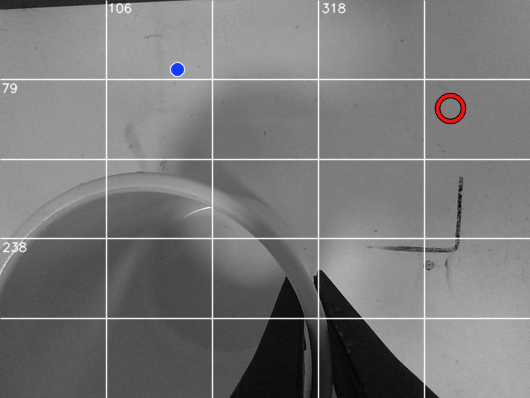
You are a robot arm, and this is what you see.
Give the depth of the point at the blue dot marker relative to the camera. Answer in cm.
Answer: 16.7
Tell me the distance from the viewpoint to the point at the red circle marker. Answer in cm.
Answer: 15.3
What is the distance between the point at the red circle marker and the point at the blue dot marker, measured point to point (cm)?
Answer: 13.5
